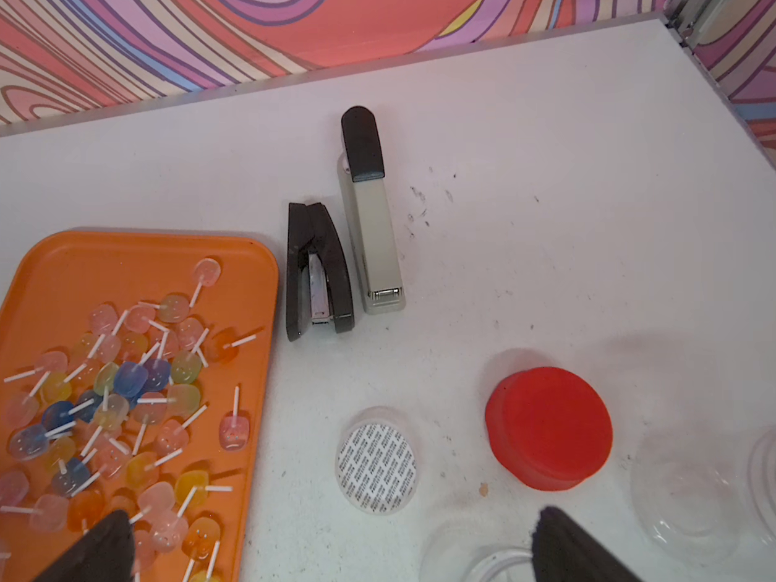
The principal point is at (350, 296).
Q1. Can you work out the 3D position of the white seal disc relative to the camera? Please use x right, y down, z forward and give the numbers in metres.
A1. (0.027, 0.103, 0.282)

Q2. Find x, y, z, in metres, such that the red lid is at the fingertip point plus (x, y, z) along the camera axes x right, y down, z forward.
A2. (0.129, 0.025, 0.160)

